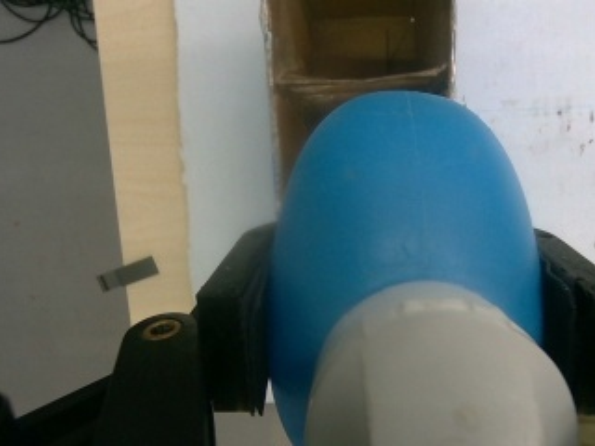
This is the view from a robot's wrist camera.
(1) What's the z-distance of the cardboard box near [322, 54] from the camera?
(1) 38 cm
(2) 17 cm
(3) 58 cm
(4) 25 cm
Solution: 1
